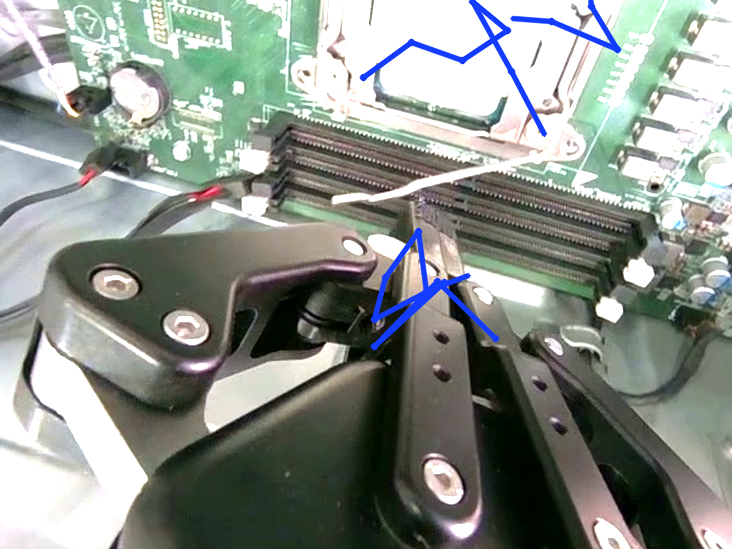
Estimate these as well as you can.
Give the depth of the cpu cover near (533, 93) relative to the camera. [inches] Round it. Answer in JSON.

{"answer_in": 6}

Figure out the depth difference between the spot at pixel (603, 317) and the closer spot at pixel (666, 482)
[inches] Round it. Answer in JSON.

{"answer_in": 5}

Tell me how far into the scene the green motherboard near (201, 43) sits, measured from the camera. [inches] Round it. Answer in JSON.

{"answer_in": 7}

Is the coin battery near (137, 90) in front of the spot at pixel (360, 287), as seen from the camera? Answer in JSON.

{"answer": false}

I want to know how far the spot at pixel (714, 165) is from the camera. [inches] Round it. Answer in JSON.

{"answer_in": 6}

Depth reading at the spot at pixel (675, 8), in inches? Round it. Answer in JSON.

{"answer_in": 5}

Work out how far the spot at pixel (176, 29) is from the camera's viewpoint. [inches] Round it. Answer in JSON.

{"answer_in": 7}

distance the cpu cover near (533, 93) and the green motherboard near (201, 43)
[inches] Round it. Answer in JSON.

{"answer_in": 5}

